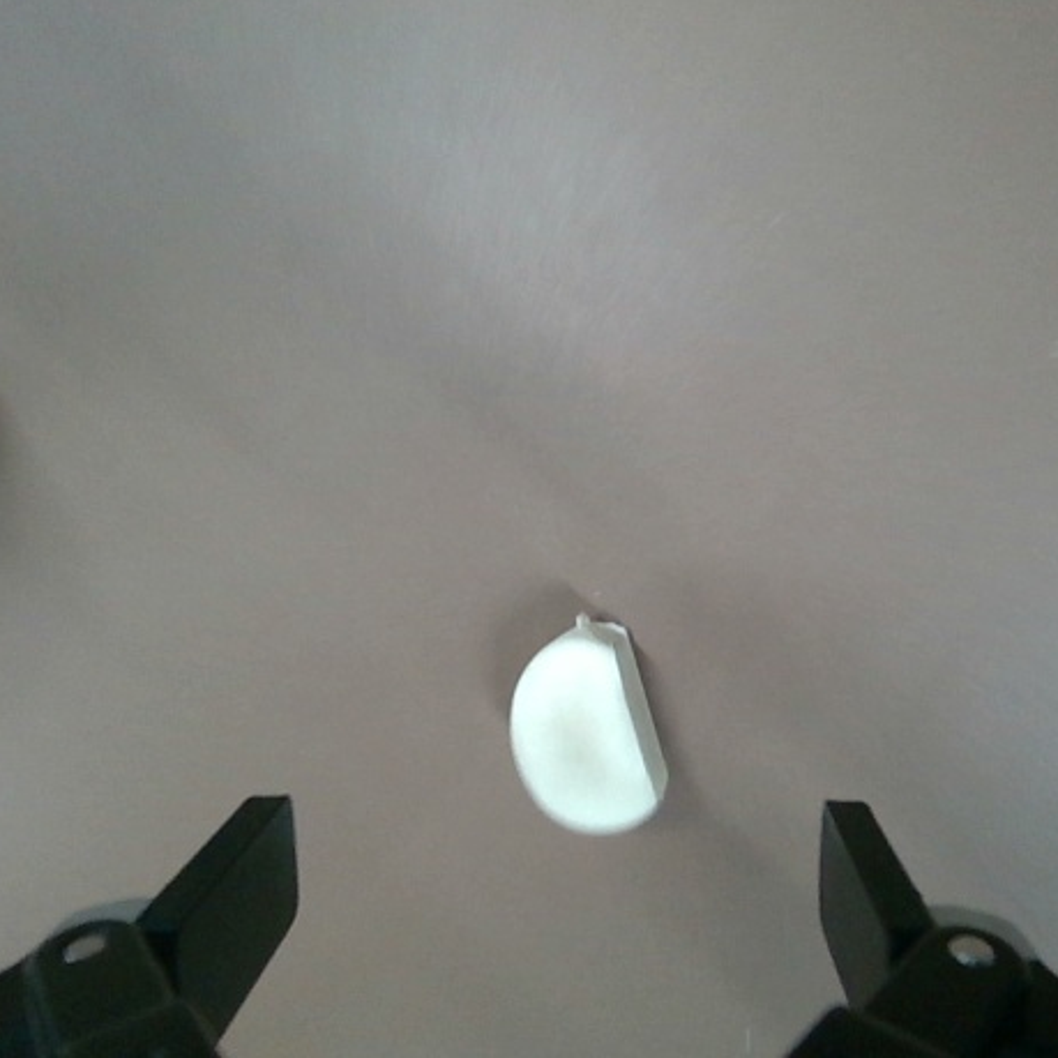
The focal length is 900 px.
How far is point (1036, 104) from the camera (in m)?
0.278
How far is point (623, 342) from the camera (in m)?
0.304
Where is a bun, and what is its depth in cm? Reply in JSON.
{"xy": [584, 729], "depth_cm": 28.3}
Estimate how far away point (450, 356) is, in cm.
31.4
